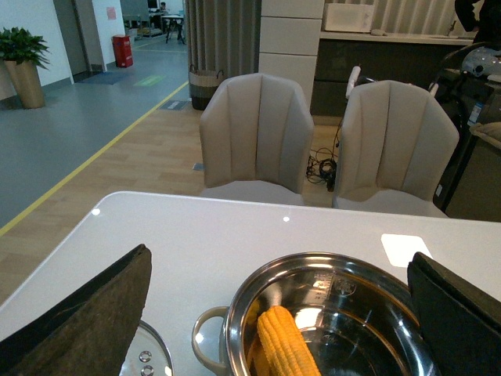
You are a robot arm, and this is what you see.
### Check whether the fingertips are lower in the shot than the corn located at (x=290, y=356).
no

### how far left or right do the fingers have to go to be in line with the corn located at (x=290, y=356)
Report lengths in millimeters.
34 mm to the right

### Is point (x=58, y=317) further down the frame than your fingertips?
yes

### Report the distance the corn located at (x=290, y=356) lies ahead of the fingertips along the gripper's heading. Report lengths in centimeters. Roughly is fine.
12 cm

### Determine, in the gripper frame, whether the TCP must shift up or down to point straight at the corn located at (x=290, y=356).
down

